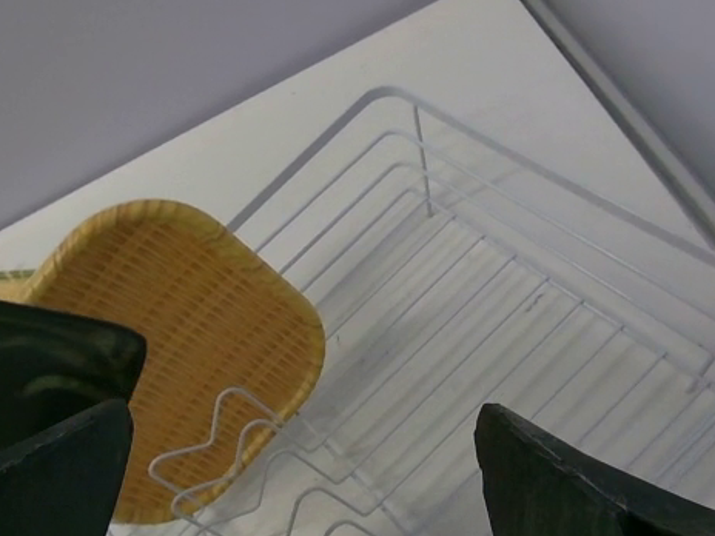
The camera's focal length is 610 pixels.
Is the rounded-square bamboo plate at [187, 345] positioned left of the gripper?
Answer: yes
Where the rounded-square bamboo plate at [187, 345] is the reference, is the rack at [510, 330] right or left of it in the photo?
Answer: right
